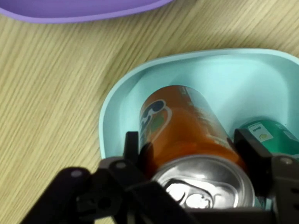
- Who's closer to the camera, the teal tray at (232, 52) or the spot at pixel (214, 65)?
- The teal tray at (232, 52)
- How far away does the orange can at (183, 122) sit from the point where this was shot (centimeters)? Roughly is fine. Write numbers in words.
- Fifteen centimetres
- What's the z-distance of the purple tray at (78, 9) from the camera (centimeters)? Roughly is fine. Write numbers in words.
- Twenty centimetres
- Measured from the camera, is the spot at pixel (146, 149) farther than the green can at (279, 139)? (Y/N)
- N
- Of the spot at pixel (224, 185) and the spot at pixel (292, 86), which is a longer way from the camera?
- The spot at pixel (292, 86)
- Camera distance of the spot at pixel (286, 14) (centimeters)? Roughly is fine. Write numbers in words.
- Twenty-three centimetres
